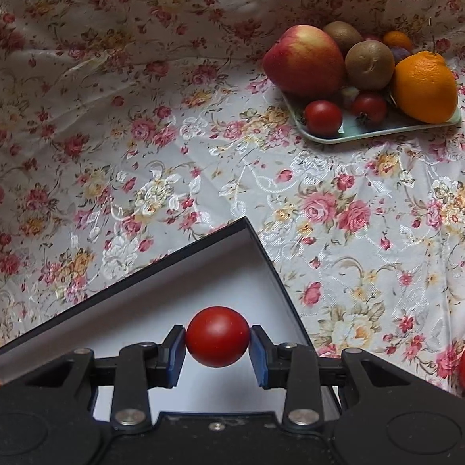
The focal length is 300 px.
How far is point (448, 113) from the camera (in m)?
0.18
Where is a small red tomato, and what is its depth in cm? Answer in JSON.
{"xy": [324, 118], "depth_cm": 22.0}
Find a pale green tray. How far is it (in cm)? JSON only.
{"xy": [396, 123], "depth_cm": 22.0}
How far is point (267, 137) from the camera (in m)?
0.26
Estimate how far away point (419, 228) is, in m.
0.19
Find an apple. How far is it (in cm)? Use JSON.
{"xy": [304, 62], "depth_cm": 20.2}
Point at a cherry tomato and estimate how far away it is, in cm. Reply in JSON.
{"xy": [218, 333], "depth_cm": 12.7}
